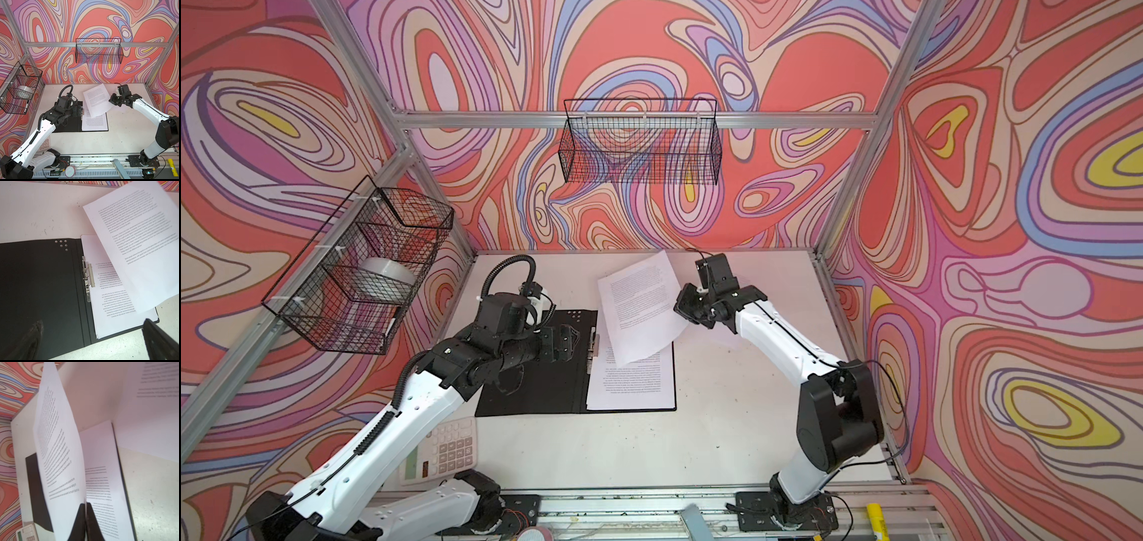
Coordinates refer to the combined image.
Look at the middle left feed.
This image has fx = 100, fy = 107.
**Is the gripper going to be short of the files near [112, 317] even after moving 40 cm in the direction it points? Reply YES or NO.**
NO.

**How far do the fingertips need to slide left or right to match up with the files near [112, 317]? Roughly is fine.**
0.06 m right.

